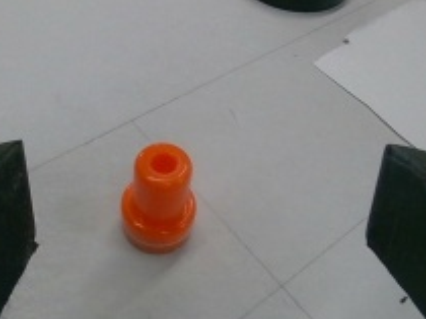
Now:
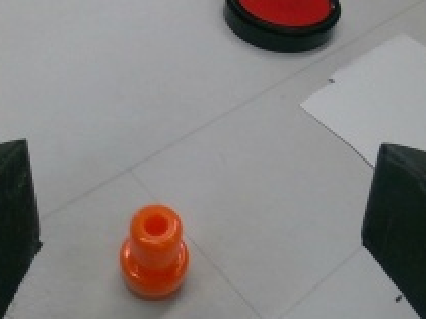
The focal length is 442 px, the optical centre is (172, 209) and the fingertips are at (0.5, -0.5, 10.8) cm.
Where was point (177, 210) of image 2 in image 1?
[187, 150]
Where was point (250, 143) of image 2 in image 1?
[261, 99]
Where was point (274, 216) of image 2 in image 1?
[287, 173]
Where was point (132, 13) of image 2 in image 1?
out of view
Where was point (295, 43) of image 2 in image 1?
[308, 2]
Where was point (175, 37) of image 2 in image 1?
out of view
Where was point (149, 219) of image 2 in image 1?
[157, 157]
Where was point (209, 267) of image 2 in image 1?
[217, 222]
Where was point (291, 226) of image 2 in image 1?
[304, 184]
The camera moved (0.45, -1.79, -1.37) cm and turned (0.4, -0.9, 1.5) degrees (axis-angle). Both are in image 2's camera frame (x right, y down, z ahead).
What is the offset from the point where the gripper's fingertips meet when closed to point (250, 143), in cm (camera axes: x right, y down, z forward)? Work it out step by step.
Same point in image 1: (261, 99)
Lens distortion: small
Corrected for the turn = (261, 99) rotated by (-0.4, 0.9, -1.5) degrees = (265, 100)
Disparity in y = 100 - 143 = -43 px
Pixels from centre = 100 - 209 = -109 px
Depth = (focal length × move down - pixels from centre × move ahead) / disparity = (442 × (-1.79) - (-109) × (-1.37)) / (-43) = (-791.18 - 149.33) / (-43) = -940.51 / (-43) = 21.9 cm
Right of the camera = (x - centre x) × depth / focal length = (250 - 172) × 21.9 / 442 = 3.9 cm
Down from the camera = (y - centre y) × depth / focal length = (143 - 209) × 21.9 / 442 = -3.3 cm
From the fingertips = (right, down, depth) - fingertips = (3.9, -3.3, 21.9) - (0.5, -0.5, 10.8) = (3.4, -2.8, 11.1) cm
Is that point where the fingertips would close? no
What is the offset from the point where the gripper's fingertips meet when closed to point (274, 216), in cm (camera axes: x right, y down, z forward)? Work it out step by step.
Same point in image 1: (287, 173)
Lens distortion: small
Corrected for the turn = (287, 173) rotated by (-0.4, 0.9, -1.5) degrees = (293, 173)
Disparity in y = 173 - 216 = -43 px
Pixels from centre = 173 - 209 = -36 px
Depth = (focal length × move down - pixels from centre × move ahead) / disparity = (442 × (-1.79) - (-36) × (-1.37)) / (-43) = (-791.18 - 49.32) / (-43) = -840.5 / (-43) = 19.5 cm
Right of the camera = (x - centre x) × depth / focal length = (274 - 172) × 19.5 / 442 = 4.5 cm
Down from the camera = (y - centre y) × depth / focal length = (216 - 209) × 19.5 / 442 = 0.3 cm
From the fingertips = (right, down, depth) - fingertips = (4.5, 0.3, 19.5) - (0.5, -0.5, 10.8) = (4.0, 0.8, 8.7) cm
Is that point where the fingertips would close? no
